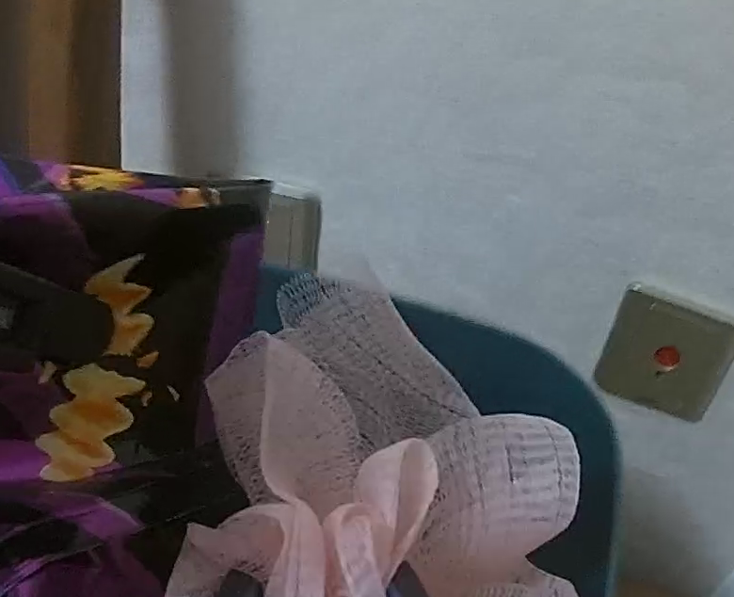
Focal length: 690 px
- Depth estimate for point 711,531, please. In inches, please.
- 18.7 inches
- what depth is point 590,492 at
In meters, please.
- 0.222 meters
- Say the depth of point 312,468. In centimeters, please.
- 13.9 centimeters
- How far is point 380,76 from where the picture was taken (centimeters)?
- 40.1 centimeters
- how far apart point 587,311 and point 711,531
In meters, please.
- 0.217 meters
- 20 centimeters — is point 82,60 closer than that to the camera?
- nope
